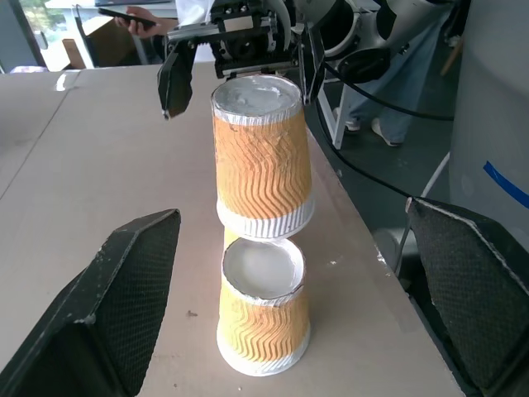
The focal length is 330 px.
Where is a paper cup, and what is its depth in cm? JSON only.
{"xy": [265, 204], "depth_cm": 18.6}
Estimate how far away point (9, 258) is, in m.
0.300
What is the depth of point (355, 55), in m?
0.370
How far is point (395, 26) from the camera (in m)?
0.351
